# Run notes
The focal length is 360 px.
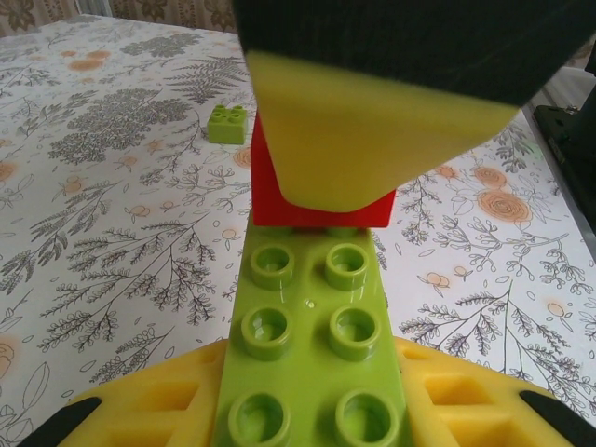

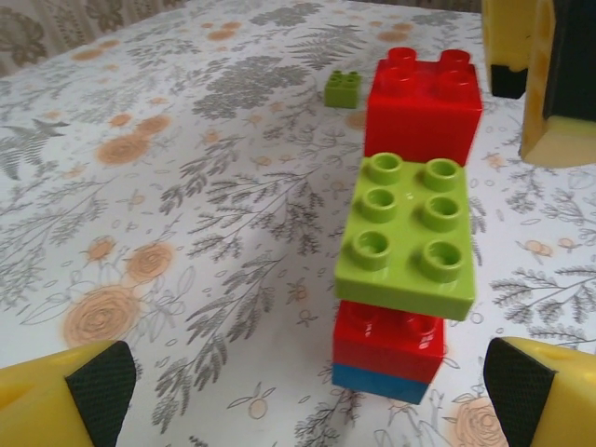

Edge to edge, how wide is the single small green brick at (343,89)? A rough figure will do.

3 cm

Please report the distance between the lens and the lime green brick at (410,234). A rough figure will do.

9 cm

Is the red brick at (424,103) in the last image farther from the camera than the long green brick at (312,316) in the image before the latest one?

yep

